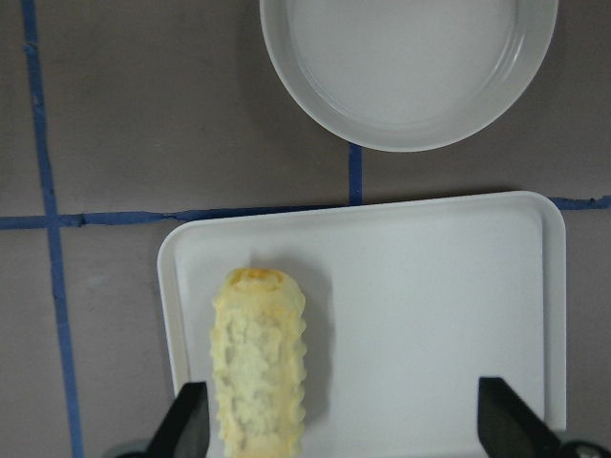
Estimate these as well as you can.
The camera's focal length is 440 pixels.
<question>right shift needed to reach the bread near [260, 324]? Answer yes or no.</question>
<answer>no</answer>
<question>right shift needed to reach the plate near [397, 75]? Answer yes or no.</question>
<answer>yes</answer>
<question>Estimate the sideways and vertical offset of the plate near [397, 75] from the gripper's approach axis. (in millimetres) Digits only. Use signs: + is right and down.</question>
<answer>(45, -141)</answer>
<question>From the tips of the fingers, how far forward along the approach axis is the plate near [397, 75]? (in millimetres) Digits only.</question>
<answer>140</answer>
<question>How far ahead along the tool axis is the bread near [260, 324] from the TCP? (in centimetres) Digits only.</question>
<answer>11</answer>
